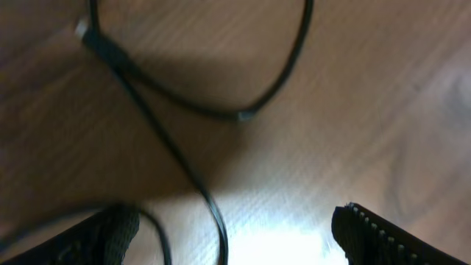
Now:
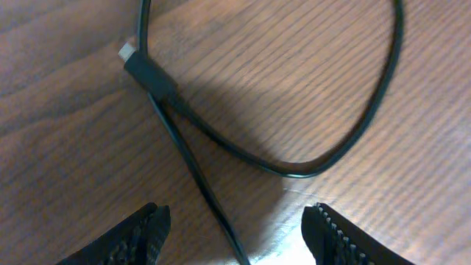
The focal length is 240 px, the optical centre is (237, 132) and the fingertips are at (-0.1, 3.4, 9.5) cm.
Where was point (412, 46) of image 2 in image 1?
[323, 8]
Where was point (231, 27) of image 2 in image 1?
[168, 3]
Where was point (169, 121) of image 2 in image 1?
[129, 86]
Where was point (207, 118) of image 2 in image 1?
[158, 79]
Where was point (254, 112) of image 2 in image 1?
[196, 72]
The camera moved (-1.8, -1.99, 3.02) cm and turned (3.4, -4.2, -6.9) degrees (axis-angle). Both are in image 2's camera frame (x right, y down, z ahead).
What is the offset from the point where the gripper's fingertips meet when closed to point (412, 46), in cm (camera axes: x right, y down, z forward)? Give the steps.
Same point in image 1: (323, 8)
Lens distortion: small
Corrected for the turn = (323, 8) rotated by (-3.4, 4.2, 6.9) degrees = (354, 34)
Parallax in x = 354 - 412 = -58 px
Pixels from centre = 354 - 237 = 117 px
Depth = (focal length * move right - pixels from centre * move ahead) / parallax = (240 * (-1.8) - 117 * 3.02) / (-58) = (-432 - 353.34) / (-58) = -785.34 / (-58) = 13.5 cm
Right of the camera: about 10.0 cm
Down from the camera: about -4.9 cm
Offset = (right, down, depth) - fingertips = (10.0, -4.9, 13.5) - (-0.1, 3.4, 9.5) = (10.1, -8.3, 4.0) cm
Between the fingers? no
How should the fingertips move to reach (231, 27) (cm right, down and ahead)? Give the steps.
Same point in image 1: (168, 3)
Lens distortion: small
Corrected for the turn = (168, 3) rotated by (-3.4, 4.2, 6.9) degrees = (203, 17)
Parallax in x = 203 - 231 = -28 px
Pixels from centre = 203 - 237 = -34 px
Depth = (focal length * move right - pixels from centre * move ahead) / parallax = (240 * (-1.8) - (-34) * 3.02) / (-28) = (-432 - (-102.68)) / (-28) = -329.32 / (-28) = 11.8 cm
Right of the camera = (x - centre x) * depth / focal length = (231 - 237) * 11.8 / 240 = -0.3 cm
Down from the camera = (y - centre y) * depth / focal length = (27 - 132) * 11.8 / 240 = -5.2 cm
Offset = (right, down, depth) - fingertips = (-0.3, -5.2, 11.8) - (-0.1, 3.4, 9.5) = (-0.2, -8.6, 2.3) cm
Between the fingers? no
